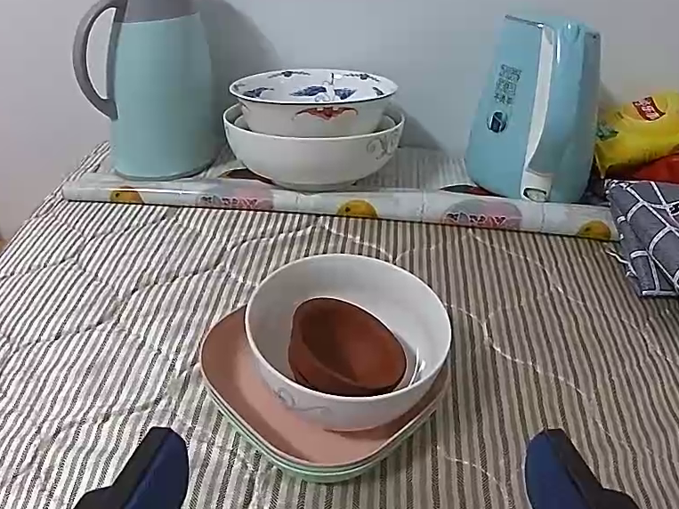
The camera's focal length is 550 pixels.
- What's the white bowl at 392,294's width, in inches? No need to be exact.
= 5
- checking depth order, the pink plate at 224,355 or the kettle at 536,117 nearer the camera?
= pink plate
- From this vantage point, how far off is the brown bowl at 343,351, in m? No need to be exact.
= 0.32
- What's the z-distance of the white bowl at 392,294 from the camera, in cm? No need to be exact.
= 36
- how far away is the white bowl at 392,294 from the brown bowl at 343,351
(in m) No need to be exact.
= 0.06
